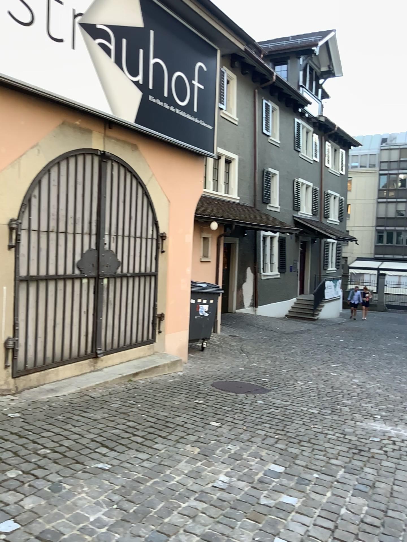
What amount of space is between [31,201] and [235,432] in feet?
9.92

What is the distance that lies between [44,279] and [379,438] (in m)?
3.64

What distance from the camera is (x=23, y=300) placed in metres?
4.64

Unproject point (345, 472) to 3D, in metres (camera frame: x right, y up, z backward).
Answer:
(1.04, -1.51, -3.28)

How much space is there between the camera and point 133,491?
8.89 feet

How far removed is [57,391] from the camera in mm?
4590

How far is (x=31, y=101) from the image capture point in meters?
4.53

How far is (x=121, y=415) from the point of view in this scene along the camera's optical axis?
4062mm

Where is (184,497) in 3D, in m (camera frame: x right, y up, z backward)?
(-0.11, -1.39, -2.69)

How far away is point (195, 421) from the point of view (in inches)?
161

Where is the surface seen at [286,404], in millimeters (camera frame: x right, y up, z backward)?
(905, -1511, -4887)

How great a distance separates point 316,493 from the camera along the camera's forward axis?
2.91 metres

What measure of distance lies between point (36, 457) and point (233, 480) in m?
1.33

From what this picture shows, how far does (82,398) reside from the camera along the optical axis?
4465mm

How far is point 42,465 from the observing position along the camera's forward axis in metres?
2.92

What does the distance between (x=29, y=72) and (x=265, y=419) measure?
399 centimetres
